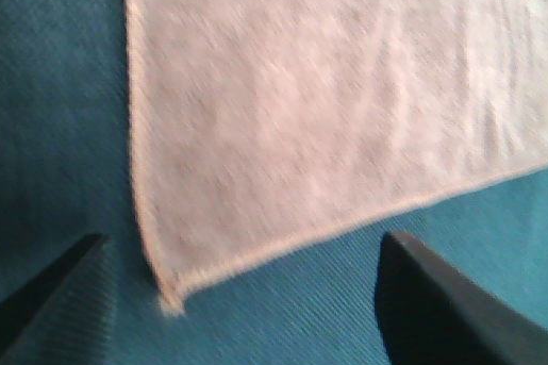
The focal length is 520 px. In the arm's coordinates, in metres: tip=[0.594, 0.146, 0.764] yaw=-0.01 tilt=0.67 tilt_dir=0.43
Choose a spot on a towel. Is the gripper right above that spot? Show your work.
Towel: pixel (333, 82)
Where the gripper would land: (160, 229)
Gap right in the picture ~ 0.077 m
Gap up in the picture ~ 0.044 m
Picture right, in the arm's axes = (cos(yaw), sin(yaw)) = (cos(-0.01), sin(-0.01)) = (1.000, -0.010)
Picture up, in the arm's axes = (-sin(yaw), cos(yaw)) = (0.010, 1.000)
Move = gap right * picture right + gap up * picture up = 0.077 * (1.000, -0.010) + 0.044 * (0.010, 1.000) = (0.077, 0.043) m
New position = tip + move = (0.594, 0.146) + (0.077, 0.043) = (0.671, 0.189) m
Distance to move = sqrt(0.077**2 + 0.043**2) = 0.088 m
Lined up (within 0.02 m)? 0.088 >= 0.02, so no
